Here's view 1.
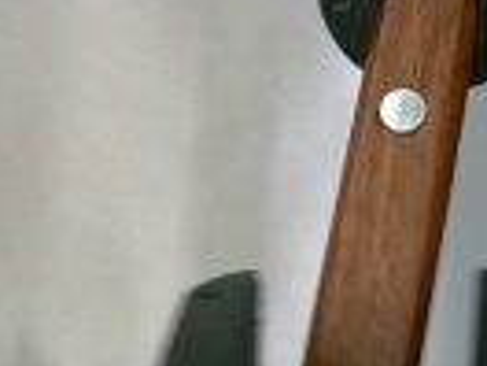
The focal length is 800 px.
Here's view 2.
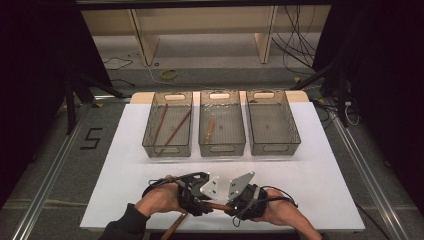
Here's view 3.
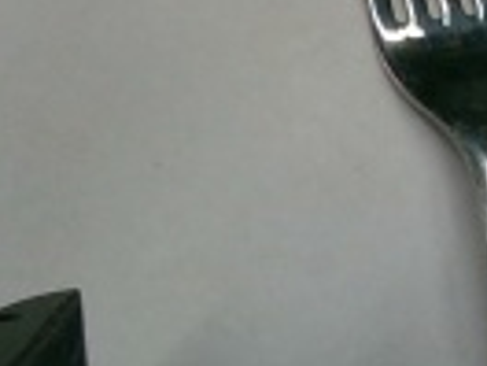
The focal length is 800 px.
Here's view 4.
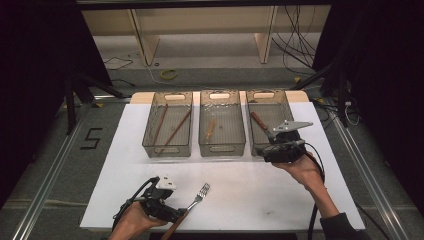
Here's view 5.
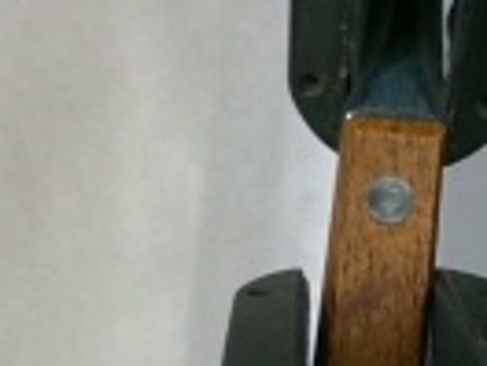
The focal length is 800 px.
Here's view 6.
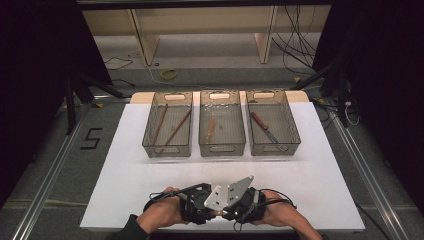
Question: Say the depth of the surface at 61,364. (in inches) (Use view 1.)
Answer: The camera sees the surface at 61,364 at a depth of 6.6 in.

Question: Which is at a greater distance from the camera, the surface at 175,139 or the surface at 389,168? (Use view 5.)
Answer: Between the surface at 389,168 and the surface at 175,139, the one that lies farther from the camera is the surface at 175,139.

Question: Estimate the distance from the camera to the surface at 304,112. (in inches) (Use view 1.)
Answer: Looking through the camera, the surface at 304,112 is about 6.8 in away.

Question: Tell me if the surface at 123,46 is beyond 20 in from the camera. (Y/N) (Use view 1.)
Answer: N.

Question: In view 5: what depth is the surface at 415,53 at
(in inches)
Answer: The camera depth at the surface at 415,53 is 3.7 in.

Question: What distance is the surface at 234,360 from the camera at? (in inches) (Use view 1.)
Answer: The surface at 234,360 sits 3.2 in from the camera.

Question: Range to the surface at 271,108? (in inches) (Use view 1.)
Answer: The estimated depth of the surface at 271,108 from the camera is 6.9 in.

